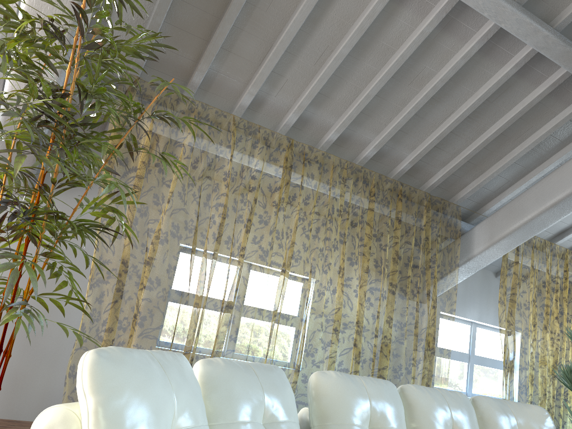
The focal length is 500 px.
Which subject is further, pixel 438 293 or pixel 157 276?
pixel 438 293

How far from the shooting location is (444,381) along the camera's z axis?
9.55 metres

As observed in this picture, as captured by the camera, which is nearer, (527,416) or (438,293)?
(527,416)

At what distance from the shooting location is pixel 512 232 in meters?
4.79

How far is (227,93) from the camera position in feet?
13.1

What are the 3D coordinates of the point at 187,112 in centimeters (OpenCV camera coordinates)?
(-197, -204, 990)

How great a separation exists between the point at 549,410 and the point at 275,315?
8732 millimetres

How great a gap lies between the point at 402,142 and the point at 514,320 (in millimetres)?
12205

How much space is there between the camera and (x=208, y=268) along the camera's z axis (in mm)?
9255

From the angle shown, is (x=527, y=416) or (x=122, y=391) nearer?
(x=122, y=391)

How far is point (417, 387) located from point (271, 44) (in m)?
2.58

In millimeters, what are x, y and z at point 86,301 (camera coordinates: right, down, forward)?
(-886, 388, 2199)

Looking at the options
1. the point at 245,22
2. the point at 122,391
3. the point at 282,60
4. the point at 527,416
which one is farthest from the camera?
the point at 282,60

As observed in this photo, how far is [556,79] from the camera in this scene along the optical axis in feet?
13.1

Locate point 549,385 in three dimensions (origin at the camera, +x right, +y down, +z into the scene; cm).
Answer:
(785, 509, 1477)

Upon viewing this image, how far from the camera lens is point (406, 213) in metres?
9.00

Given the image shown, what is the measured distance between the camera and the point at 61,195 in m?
4.09

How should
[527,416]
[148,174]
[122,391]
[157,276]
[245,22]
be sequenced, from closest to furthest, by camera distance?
[122,391]
[527,416]
[245,22]
[157,276]
[148,174]

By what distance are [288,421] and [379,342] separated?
762 cm

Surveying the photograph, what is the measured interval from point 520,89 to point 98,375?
4098 mm

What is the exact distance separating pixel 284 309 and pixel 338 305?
4457 mm

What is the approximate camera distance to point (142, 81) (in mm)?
9828

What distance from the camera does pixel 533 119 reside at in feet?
14.5
